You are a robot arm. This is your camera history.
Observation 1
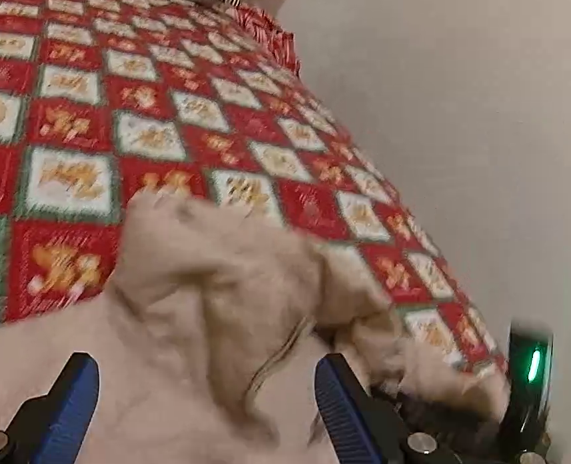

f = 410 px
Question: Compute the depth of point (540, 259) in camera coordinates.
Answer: 1.116 metres

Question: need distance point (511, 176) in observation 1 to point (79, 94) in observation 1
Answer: 1.271 metres

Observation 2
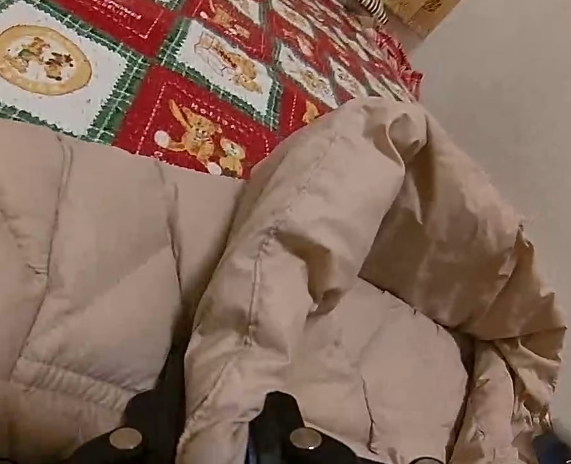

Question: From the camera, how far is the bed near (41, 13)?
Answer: 0.161 metres

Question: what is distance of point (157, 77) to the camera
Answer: 0.197 metres

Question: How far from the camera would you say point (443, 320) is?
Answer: 0.236 metres

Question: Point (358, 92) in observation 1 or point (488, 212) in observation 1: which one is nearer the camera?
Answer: Point (488, 212) in observation 1

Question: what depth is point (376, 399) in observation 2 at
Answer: 0.166 metres

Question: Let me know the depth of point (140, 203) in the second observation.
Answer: 0.112 metres

